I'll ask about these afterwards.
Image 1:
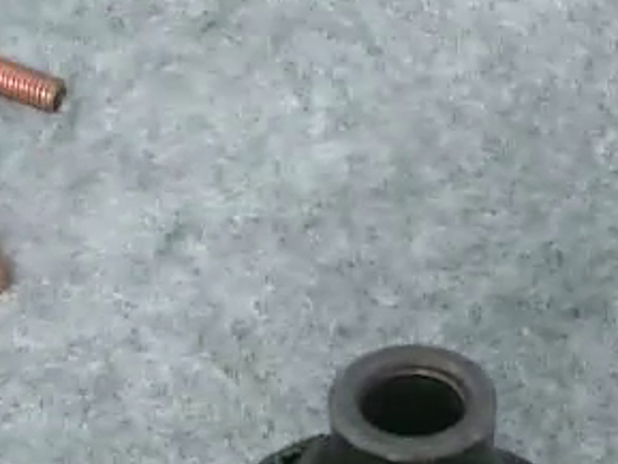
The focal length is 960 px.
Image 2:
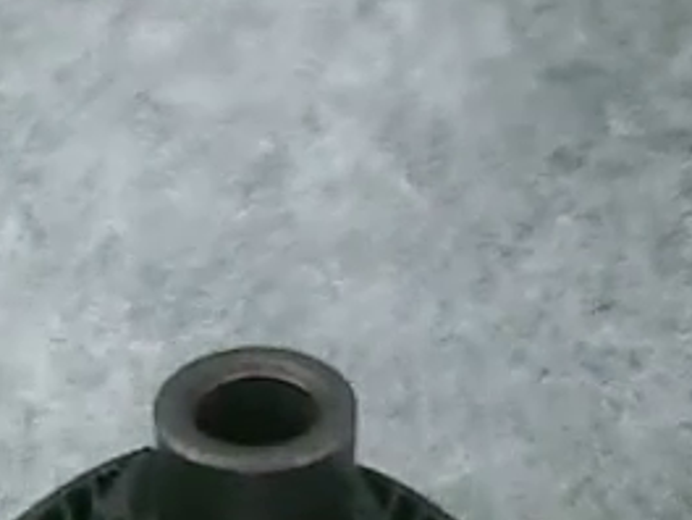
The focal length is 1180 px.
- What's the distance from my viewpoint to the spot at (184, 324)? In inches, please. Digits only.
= 9.9
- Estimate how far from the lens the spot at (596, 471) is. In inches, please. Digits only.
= 9.7
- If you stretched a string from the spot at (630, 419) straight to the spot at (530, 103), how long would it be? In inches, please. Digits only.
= 2.7
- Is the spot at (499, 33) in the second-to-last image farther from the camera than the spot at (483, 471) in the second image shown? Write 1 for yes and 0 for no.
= 1
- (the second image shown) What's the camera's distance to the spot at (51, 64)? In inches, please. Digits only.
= 10.1
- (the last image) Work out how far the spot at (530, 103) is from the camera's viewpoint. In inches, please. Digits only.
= 9.9
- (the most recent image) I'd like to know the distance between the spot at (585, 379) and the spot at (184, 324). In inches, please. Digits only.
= 3.4
